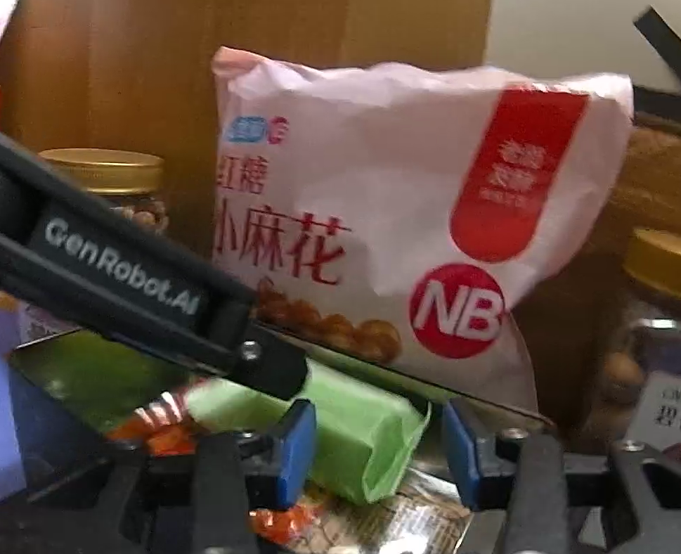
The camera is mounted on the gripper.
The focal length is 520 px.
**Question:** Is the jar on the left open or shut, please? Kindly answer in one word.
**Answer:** Shut

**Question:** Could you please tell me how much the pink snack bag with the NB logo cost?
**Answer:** I can't tell what the bag cost from this photo.

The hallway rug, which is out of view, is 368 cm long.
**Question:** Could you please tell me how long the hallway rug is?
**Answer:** 368 cm long

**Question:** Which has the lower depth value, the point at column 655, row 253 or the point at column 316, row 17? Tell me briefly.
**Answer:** The point at column 655, row 253 is nearer.

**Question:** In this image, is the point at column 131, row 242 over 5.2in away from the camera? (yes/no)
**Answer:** no

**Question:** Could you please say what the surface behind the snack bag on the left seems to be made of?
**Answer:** It seems to be made of wood.

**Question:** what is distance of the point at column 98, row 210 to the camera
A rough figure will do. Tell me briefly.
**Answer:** It's roughly 4in from the lens.

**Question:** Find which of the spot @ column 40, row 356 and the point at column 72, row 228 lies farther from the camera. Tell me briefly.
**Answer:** The spot @ column 40, row 356 is the more distant one.

